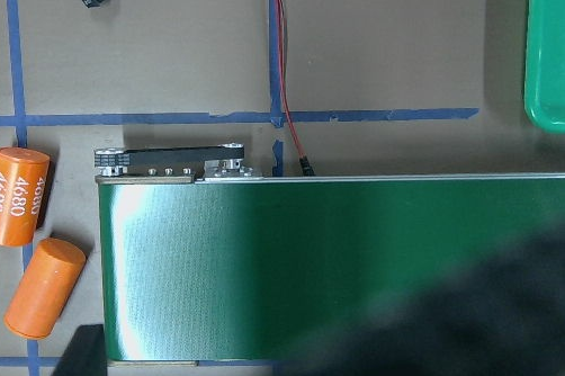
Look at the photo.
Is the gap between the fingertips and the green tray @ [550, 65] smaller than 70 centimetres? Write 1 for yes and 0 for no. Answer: 1
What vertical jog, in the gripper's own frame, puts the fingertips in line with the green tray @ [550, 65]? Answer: up by 9.4 centimetres
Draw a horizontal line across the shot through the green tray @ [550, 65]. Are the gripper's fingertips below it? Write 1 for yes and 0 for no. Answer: 1
